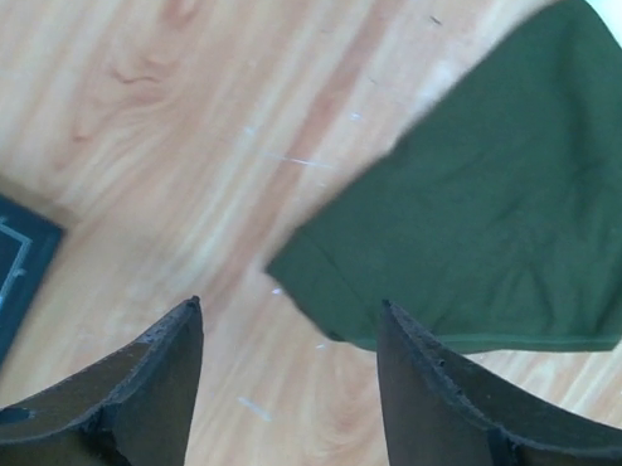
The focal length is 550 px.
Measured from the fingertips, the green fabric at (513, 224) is 18.0 centimetres away.
